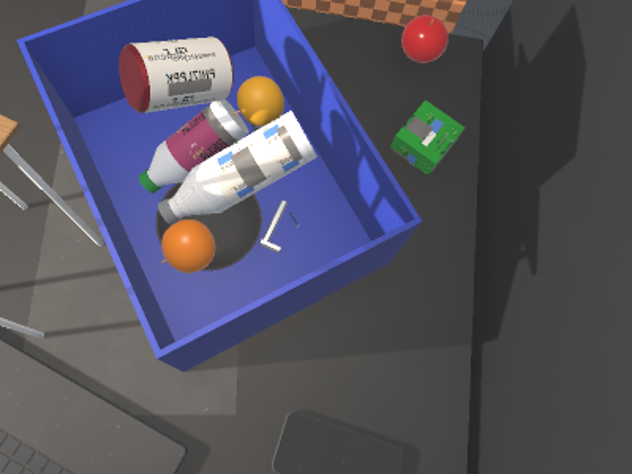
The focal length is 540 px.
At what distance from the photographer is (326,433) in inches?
25.56

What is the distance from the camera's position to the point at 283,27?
2.177 ft

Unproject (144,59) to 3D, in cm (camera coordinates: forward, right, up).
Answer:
(54.7, -17.9, 18.5)

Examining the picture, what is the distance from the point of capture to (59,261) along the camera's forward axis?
693 mm

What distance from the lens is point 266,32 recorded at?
0.735 meters

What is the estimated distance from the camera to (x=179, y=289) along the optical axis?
2.271 ft

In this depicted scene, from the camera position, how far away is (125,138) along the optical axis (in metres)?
0.752

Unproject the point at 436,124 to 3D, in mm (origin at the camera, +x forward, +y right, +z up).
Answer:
(758, 171, 162)

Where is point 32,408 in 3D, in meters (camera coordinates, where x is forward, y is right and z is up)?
(0.627, -0.331, -0.199)

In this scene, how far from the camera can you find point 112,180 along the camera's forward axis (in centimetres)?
73.0

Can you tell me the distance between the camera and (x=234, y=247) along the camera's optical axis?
2.322 feet

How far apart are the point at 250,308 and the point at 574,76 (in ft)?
1.367

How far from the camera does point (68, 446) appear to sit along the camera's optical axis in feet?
2.028
